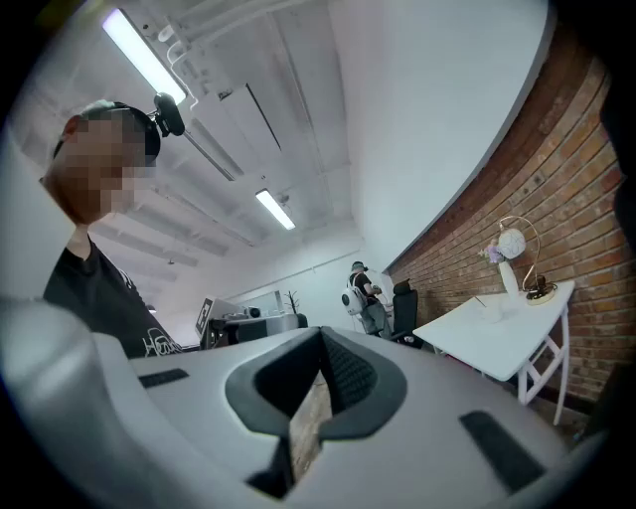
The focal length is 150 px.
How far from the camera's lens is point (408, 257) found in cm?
193.6

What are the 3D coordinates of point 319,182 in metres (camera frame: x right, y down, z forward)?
(-0.002, -1.326, 2.615)

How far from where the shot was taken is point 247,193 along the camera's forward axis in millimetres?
2435

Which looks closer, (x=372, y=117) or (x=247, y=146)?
(x=372, y=117)

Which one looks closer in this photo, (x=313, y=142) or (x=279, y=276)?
(x=313, y=142)

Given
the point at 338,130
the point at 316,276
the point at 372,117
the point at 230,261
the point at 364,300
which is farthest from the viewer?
the point at 230,261

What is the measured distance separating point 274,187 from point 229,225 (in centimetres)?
138.5

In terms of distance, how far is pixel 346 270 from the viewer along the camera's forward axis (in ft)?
11.818

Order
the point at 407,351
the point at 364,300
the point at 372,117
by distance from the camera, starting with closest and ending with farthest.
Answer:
the point at 407,351, the point at 372,117, the point at 364,300

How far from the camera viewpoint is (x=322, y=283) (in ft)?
11.954

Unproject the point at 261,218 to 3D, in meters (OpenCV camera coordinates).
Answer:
(-1.302, -0.812, 3.212)

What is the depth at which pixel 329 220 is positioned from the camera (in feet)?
12.853

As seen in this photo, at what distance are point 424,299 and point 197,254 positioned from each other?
5.710 metres

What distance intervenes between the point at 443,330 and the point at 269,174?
109.23 inches

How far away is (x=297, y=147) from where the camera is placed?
6.146 feet

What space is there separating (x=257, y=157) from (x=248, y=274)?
342.6cm

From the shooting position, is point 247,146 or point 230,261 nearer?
point 247,146

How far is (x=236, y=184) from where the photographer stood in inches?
85.65

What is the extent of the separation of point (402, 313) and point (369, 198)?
170.1 cm

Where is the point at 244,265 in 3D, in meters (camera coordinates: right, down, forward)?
(-2.227, 0.351, 4.201)

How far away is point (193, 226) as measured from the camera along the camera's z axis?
2.862 meters

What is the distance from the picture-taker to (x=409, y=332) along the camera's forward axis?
142.8 cm

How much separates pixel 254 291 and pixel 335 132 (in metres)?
4.127
